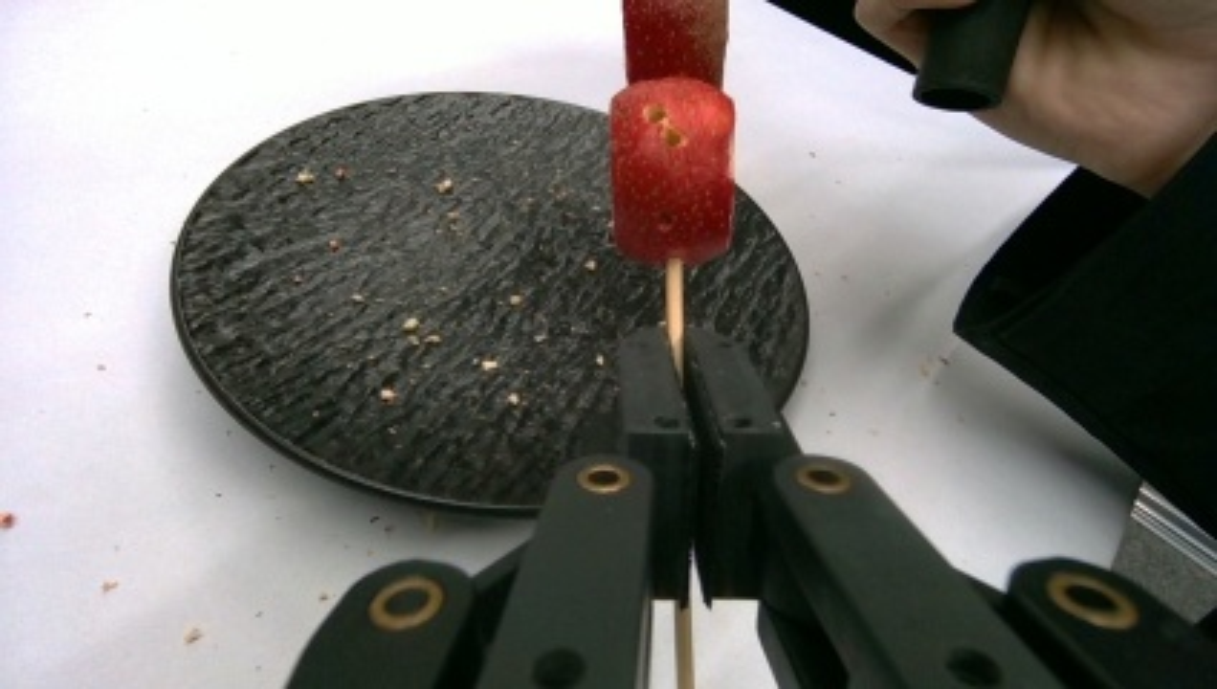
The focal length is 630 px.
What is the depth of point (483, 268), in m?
0.225
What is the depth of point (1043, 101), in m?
0.172
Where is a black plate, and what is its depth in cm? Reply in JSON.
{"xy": [417, 208], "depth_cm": 23.8}
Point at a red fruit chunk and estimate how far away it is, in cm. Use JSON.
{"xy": [673, 113], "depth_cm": 9.1}
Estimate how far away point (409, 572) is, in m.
0.061
